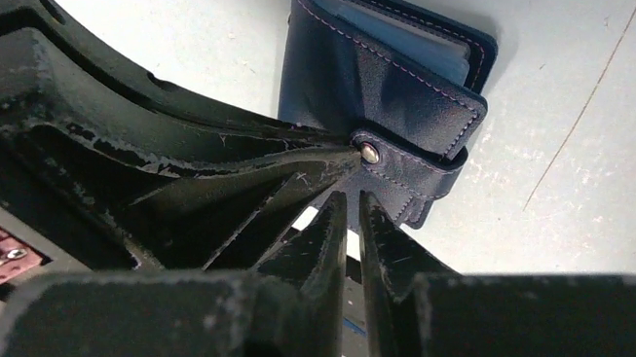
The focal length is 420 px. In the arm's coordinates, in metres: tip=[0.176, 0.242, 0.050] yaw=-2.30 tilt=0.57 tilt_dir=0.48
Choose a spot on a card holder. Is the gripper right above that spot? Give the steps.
Card holder: at (386, 70)
Spot straight below the gripper: (381, 163)
Error right in the image: about -0.001 m
Error up in the image: about 0.040 m
Image right, in the arm's axes = (cos(yaw), sin(yaw)) = (cos(-2.30), sin(-2.30)) = (-0.666, -0.746)
Image up, in the arm's axes = (-sin(yaw), cos(yaw)) = (0.746, -0.666)
Move = error right * image right + error up * image up = -0.001 * (-0.666, -0.746) + 0.040 * (0.746, -0.666) = (0.031, -0.026) m
New position = tip + move = (0.176, 0.242) + (0.031, -0.026) = (0.207, 0.216) m
Length of the move = sqrt(0.031^2 + (-0.026)^2) = 0.040 m
Lined up (within 0.02 m)? 0.040 >= 0.02, so no
